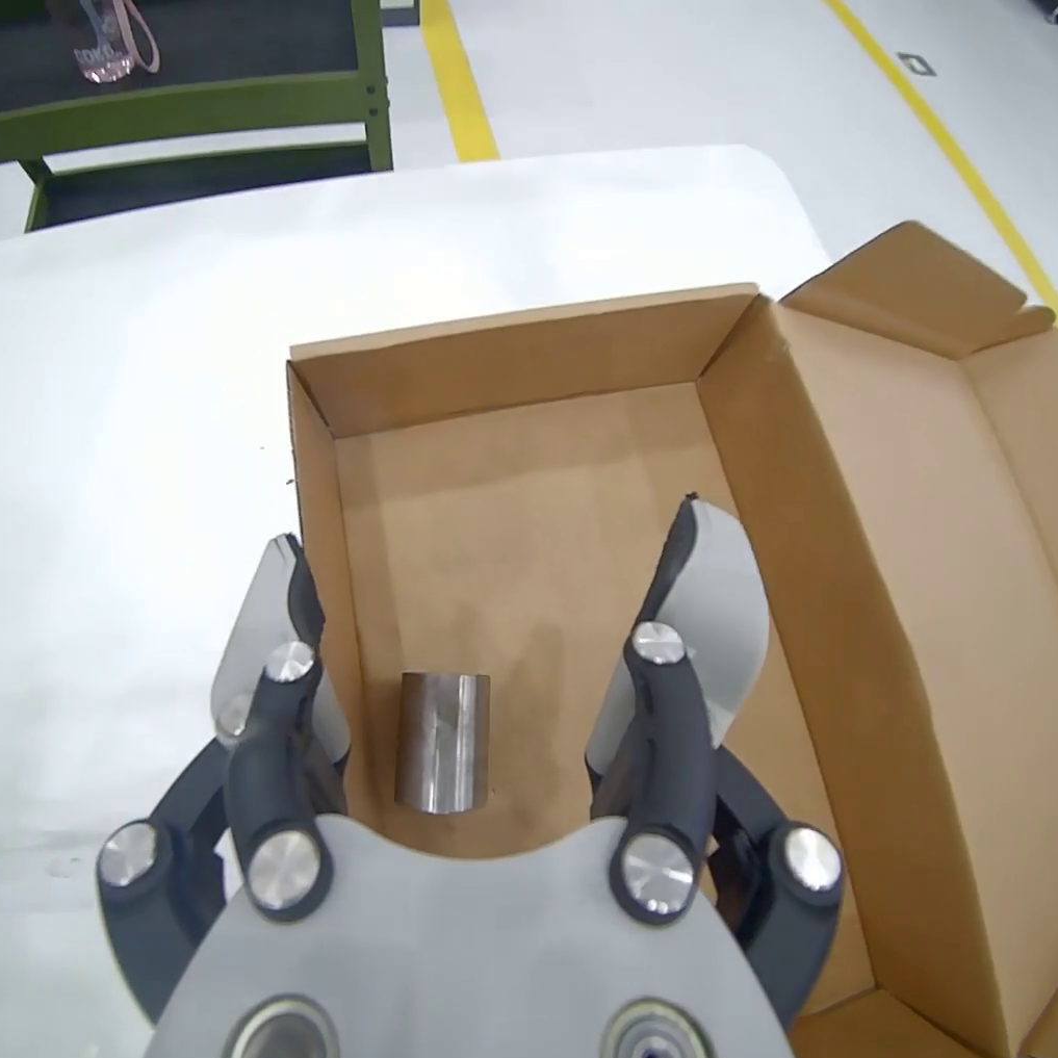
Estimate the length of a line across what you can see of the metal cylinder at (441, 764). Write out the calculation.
True size ≈ 5.1 cm
Edges: (440, 814), (444, 673)
Size in the image = √((444 - 440)² + (814 - 673)²) = 141 px
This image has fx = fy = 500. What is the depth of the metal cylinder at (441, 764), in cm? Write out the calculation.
Depth = focal length · true size / size in the image = 500 · 5.1 / 141 = 18.1 cm
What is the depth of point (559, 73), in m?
1.188
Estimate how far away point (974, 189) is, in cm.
116.2
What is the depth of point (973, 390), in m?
0.296
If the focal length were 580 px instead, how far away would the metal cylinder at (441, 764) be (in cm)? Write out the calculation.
Depth = focal length · true size / size in the image = 580 · 5.1 / 141 = 21.0 cm
